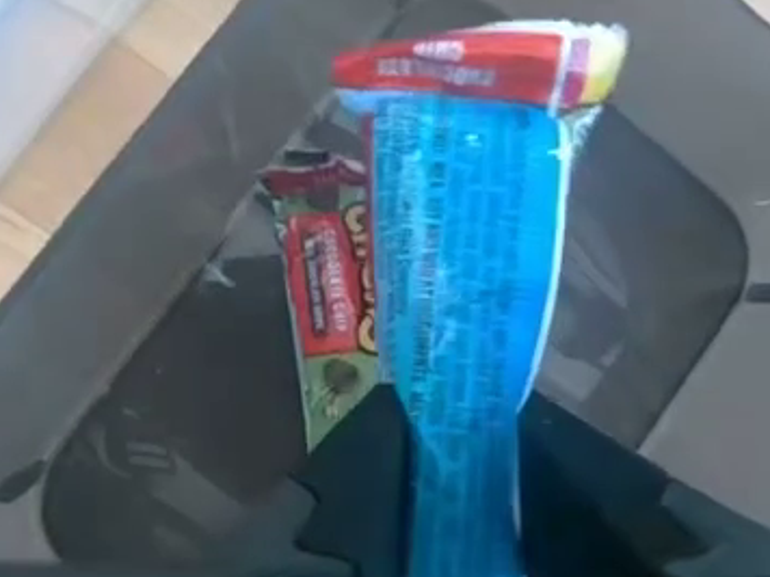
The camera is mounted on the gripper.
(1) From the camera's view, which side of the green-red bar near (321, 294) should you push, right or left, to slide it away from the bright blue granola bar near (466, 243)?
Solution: Right
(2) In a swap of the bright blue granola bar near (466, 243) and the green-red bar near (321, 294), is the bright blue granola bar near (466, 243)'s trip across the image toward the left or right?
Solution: Left
